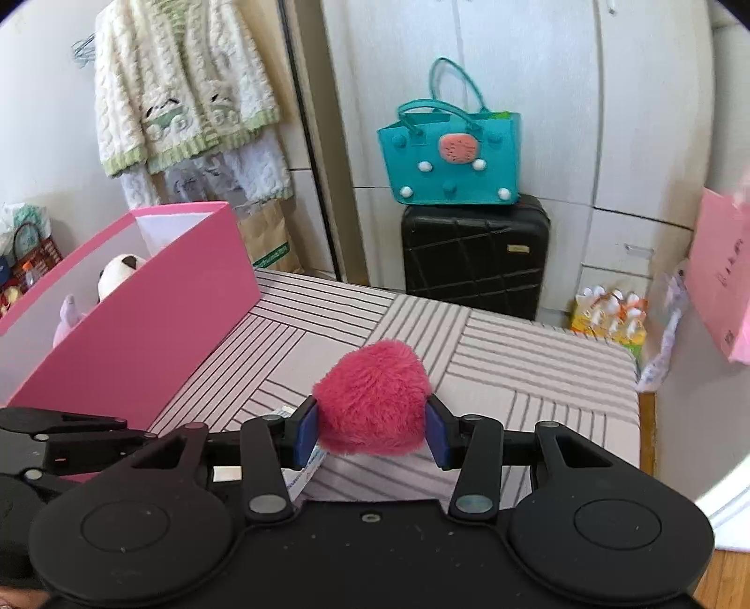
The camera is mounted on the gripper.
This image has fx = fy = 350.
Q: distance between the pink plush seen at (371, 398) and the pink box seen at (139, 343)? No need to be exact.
194 mm
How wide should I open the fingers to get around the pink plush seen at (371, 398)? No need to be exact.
46 mm
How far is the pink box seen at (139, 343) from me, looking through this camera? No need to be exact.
221 mm
